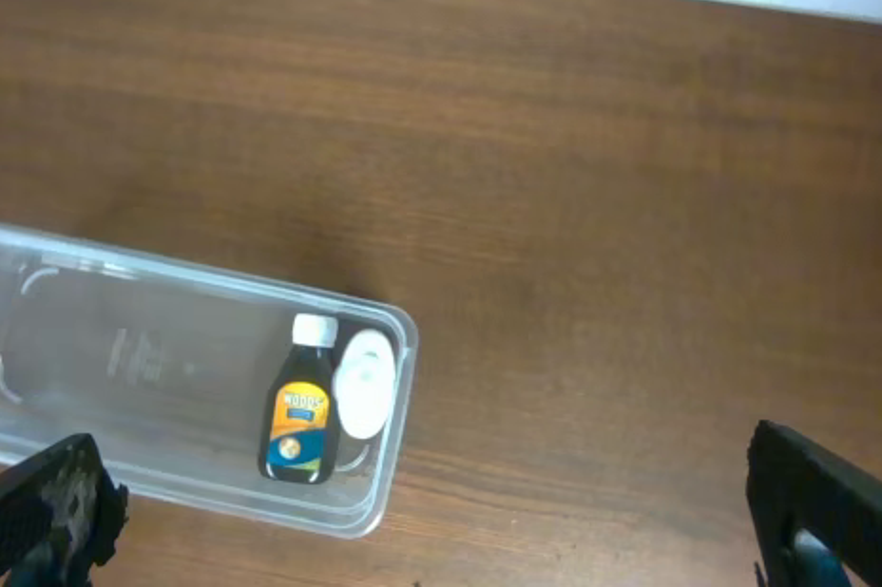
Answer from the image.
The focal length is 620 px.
Operator check: the dark bottle left or right of TCP? left
Estimate depth: the dark bottle. (Unit: inches) Just the number. 16.3
